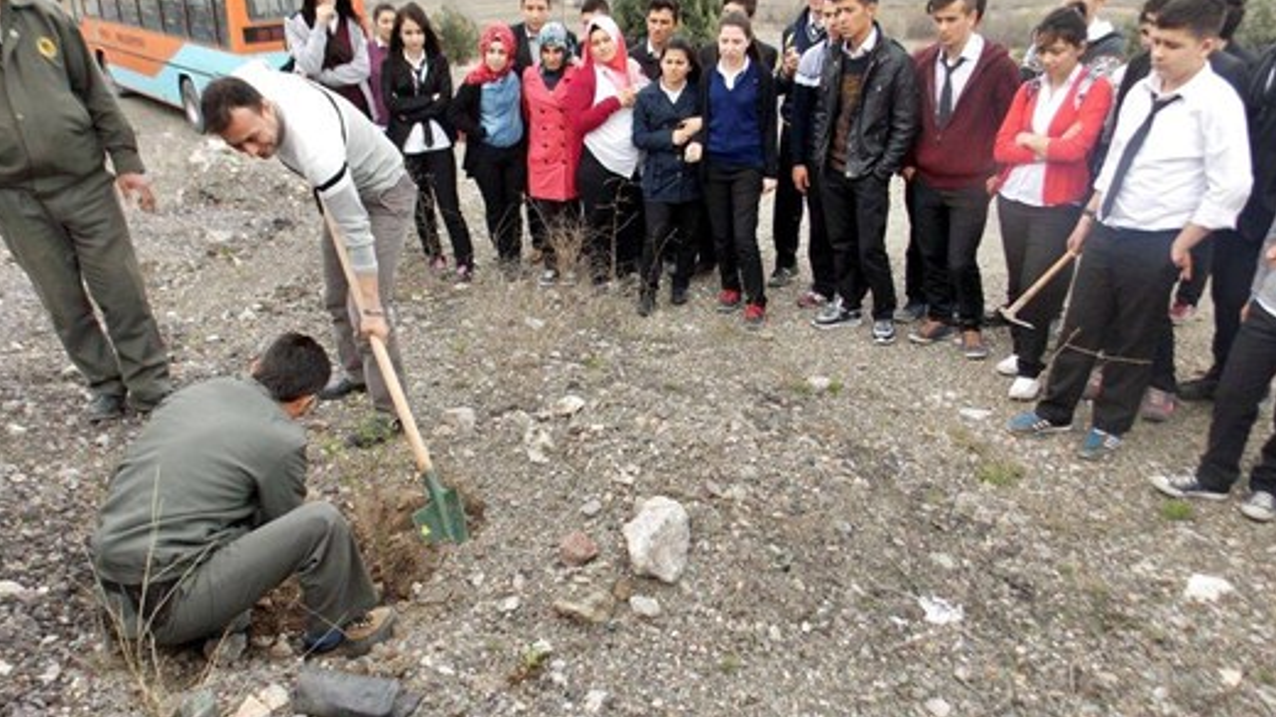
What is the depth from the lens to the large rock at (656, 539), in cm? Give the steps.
Opposite edges: (659, 495), (660, 582)
Real size across the line of sight ≈ 29.3 cm
Apparent size = sqrt((660 - 659)^2 + (582 - 495)^2) = 87 px
Focal length ≈ 860 px
Distance = focal length * real size / apparent size = 860 * 29.3 / 87 = 289.6 cm
